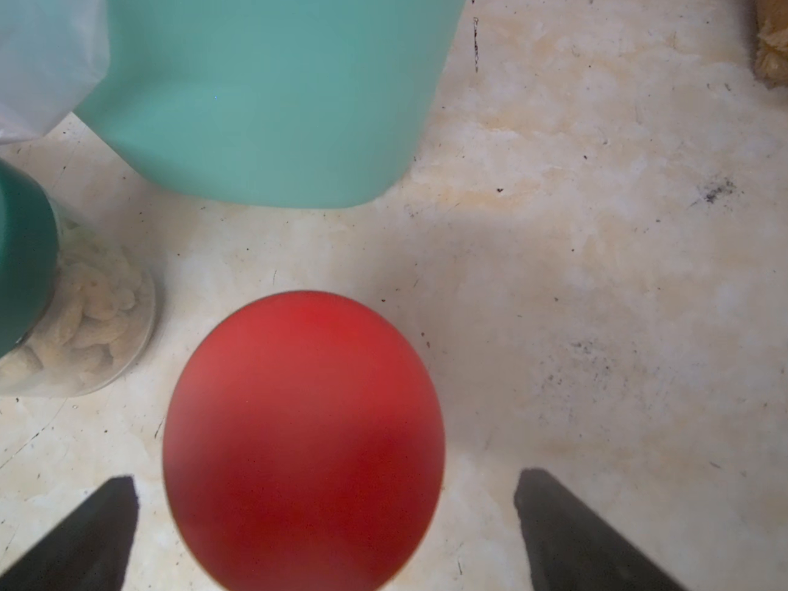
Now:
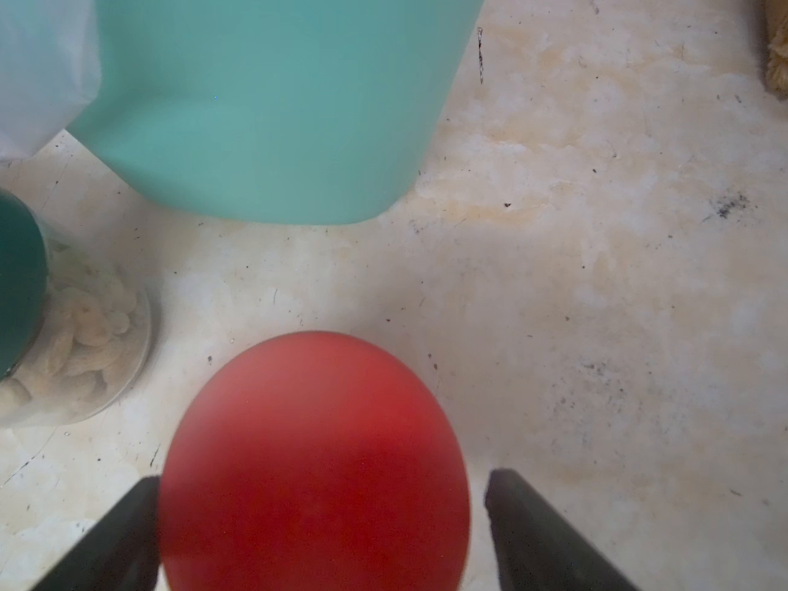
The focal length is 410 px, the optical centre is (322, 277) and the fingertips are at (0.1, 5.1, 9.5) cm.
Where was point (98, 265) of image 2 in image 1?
[105, 244]
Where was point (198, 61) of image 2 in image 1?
[200, 46]
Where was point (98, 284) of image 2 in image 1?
[105, 261]
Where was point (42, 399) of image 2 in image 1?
[53, 369]
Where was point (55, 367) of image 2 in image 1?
[65, 336]
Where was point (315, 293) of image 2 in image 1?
[312, 275]
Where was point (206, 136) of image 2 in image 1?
[208, 119]
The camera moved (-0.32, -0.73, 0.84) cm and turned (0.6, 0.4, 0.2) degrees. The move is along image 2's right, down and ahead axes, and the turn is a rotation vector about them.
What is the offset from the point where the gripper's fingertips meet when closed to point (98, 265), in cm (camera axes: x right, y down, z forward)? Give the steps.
Match in image 1: (105, 244)
Lens distortion: small
Corrected for the turn = (105, 244) rotated by (-0.6, -0.4, -0.2) degrees = (101, 249)
Parallax in y = 249 - 265 = -16 px
Pixels from centre = 249 - 277 = -28 px
Depth = (focal length * move down - pixels from centre * move ahead) / parallax = (410 * (-0.73) - (-28) * 0.84) / (-16) = (-299.3 - (-23.52)) / (-16) = -275.78 / (-16) = 17.2 cm
Right of the camera = (x - centre x) * depth / focal length = (98 - 322) * 17.2 / 410 = -9.4 cm
Down from the camera = (y - centre y) * depth / focal length = (265 - 277) * 17.2 / 410 = -0.5 cm
Offset = (right, down, depth) - fingertips = (-9.4, -0.5, 17.2) - (0.1, 5.1, 9.5) = (-9.5, -5.6, 7.7) cm
Between the fingers? no
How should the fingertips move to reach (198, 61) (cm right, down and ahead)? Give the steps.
Match in image 1: (200, 46)
Lens distortion: small, but non-square pixels can throw off triangulation
Depth: about 11.0 cm
Right of the camera: about -3.4 cm
Down from the camera: about -5.4 cm
Offset = (right, down, depth) - fingertips = (-3.4, -5.4, 11.0) - (0.1, 5.1, 9.5) = (-3.5, -10.5, 1.5) cm
Between the fingers? no
